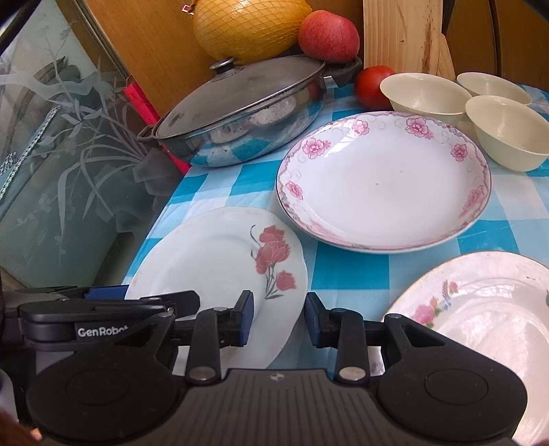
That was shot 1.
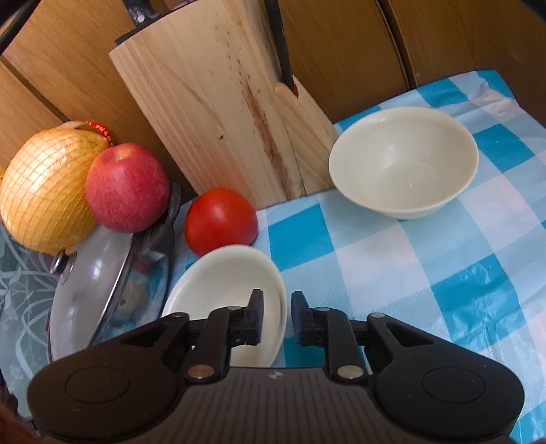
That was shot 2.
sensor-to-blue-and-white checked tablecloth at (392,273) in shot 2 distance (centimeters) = 16.5
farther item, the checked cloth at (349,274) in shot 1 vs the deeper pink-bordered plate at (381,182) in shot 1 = deeper pink-bordered plate
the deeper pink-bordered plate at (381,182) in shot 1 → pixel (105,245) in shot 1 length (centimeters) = 70.7
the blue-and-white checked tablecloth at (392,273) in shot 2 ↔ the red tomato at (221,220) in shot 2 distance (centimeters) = 14.5
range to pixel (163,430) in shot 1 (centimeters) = 3.6
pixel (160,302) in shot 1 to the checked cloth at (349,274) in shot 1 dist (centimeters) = 13.0
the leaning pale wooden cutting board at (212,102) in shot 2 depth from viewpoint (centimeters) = 17.1
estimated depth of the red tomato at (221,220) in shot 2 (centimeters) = 21.6
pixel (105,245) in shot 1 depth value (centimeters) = 61.2
